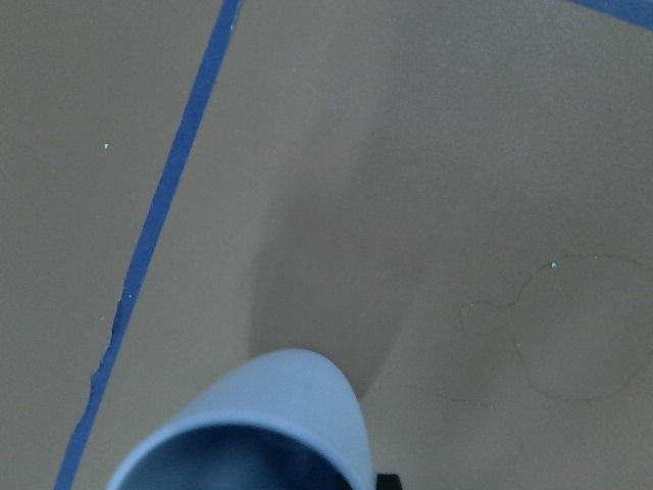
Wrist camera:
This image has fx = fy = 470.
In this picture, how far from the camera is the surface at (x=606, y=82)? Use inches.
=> The depth is 7.7 inches.
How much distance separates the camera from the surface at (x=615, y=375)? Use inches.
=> It's roughly 8.2 inches from the lens.
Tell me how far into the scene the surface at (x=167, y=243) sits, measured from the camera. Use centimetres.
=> The camera is 23.9 centimetres from the surface at (x=167, y=243).
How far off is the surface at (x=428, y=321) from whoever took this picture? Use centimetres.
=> 22.1 centimetres or so.
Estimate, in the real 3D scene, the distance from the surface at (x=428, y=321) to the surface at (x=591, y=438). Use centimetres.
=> Looks like 9.0 centimetres.
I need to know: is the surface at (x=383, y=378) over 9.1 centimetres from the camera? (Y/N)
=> Y.
